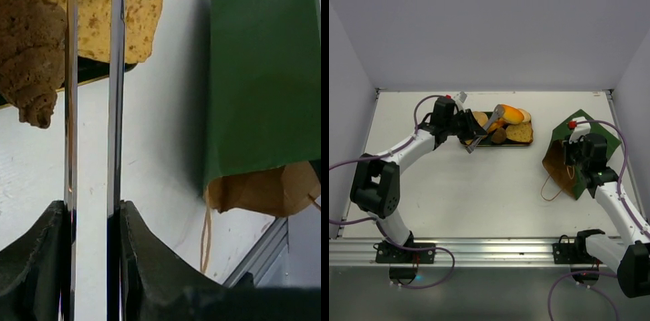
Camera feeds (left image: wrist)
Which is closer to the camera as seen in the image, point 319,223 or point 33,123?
point 33,123

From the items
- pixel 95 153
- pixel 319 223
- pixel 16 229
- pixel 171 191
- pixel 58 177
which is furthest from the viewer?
pixel 319 223

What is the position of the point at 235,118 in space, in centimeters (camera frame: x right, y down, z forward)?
(7.2, -4.1, 35.5)

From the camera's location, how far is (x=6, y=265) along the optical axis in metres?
0.08

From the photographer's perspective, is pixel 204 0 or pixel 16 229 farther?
pixel 204 0

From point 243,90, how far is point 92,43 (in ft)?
0.52

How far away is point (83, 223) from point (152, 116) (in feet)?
0.48

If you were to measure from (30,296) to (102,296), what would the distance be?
0.33 metres

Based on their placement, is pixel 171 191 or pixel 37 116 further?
pixel 171 191

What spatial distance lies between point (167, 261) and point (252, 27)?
0.34 m

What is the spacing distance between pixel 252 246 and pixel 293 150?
1.323 feet

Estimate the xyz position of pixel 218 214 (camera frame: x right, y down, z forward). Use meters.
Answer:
(0.087, 0.083, 0.564)

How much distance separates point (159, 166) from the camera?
0.43m

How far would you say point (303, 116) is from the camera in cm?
32.3

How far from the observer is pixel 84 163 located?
13.07 inches

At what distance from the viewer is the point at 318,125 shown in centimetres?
31.5

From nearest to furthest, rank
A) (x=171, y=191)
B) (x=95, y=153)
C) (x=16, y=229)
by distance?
(x=16, y=229)
(x=95, y=153)
(x=171, y=191)

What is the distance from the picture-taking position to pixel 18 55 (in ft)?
0.65

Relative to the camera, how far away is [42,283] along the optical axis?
8.0 cm

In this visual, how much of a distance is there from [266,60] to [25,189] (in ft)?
0.83

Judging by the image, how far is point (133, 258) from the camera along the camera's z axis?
0.286 feet

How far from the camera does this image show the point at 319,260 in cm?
81.6

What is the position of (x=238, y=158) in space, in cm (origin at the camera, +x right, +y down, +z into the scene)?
(7.2, -0.2, 34.7)
